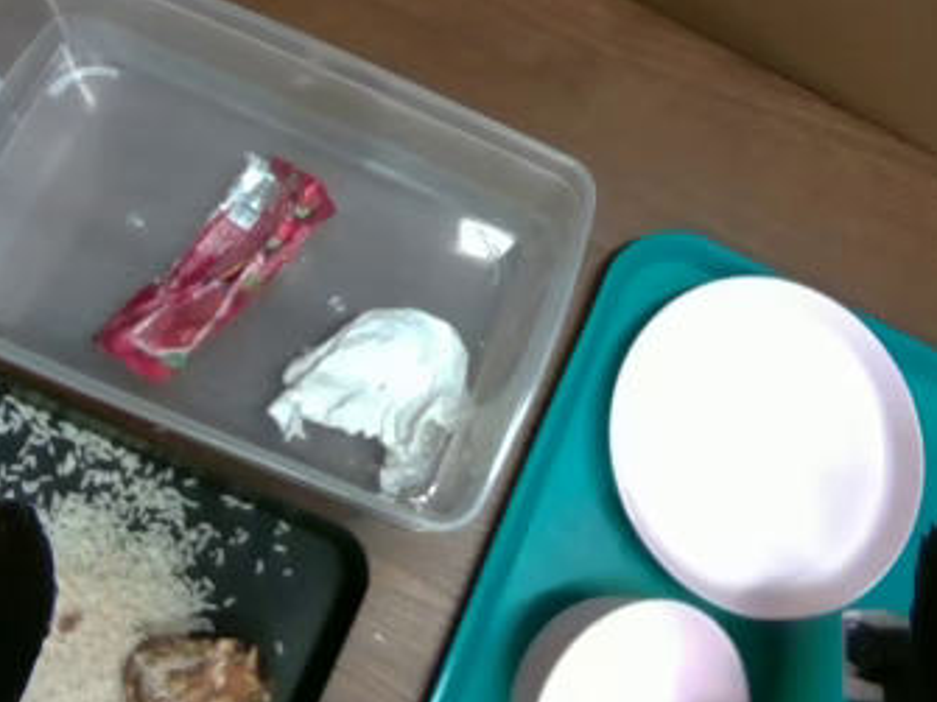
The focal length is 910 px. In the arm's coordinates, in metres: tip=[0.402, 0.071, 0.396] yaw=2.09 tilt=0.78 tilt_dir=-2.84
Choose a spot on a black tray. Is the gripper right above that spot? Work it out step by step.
Black tray: pixel (289, 574)
Spot straight below the gripper: (323, 523)
Error right in the picture ≈ -0.015 m
Error up in the picture ≈ -0.025 m
Picture right, in the arm's axes = (cos(yaw), sin(yaw)) = (cos(2.09), sin(2.09)) = (-0.496, 0.868)
Picture up, in the arm's axes = (-sin(yaw), cos(yaw)) = (-0.868, -0.496)
Move = error right × picture right + error up × picture up = -0.015 × (-0.496, 0.868) + (-0.025) × (-0.868, -0.496) = (0.029, -0.001) m
Target = tip + move = (0.402, 0.071) + (0.029, -0.001) = (0.431, 0.070) m
Distance to move = √(0.029² + (-0.001)²) = 0.029 m
Lined up (within 0.02 m)? 0.029 ≥ 0.02, so no
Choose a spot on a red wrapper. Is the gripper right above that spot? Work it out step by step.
Red wrapper: pixel (275, 205)
Spot straight below the gripper: (323, 523)
Error right in the picture ≈ -0.035 m
Error up in the picture ≈ 0.160 m
Picture right, in the arm's axes = (cos(yaw), sin(yaw)) = (cos(2.09), sin(2.09)) = (-0.496, 0.868)
Picture up, in the arm's axes = (-sin(yaw), cos(yaw)) = (-0.868, -0.496)
Move = error right × picture right + error up × picture up = -0.035 × (-0.496, 0.868) + 0.160 × (-0.868, -0.496) = (-0.122, -0.110) m
Target = tip + move = (0.402, 0.071) + (-0.122, -0.110) = (0.280, -0.039) m
Distance to move = √((-0.122)² + (-0.110)²) = 0.164 m
Lined up (within 0.02 m)? 0.164 ≥ 0.02, so no
